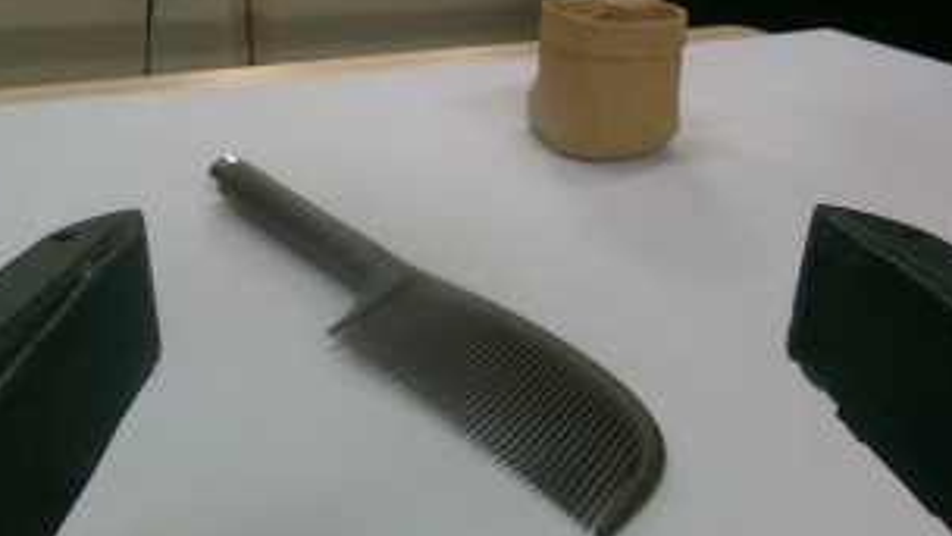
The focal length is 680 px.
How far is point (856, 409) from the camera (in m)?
0.082
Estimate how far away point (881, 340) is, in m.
0.078
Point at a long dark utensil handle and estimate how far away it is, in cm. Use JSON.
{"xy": [327, 242], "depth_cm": 26.7}
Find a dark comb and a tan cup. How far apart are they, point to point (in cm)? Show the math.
Dark comb: at (502, 377), depth ≈ 21.6 cm
Tan cup: at (605, 92), depth ≈ 35.2 cm
Offset in the image plane ≈ 13.2 cm
Depth offset = 35.2 − 21.6 = 13.6 cm
Straight-line distance = √(offset in the image plane² + depth offset²) = √(13.2² + 13.6²) = 19.0 cm
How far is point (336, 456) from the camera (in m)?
0.196
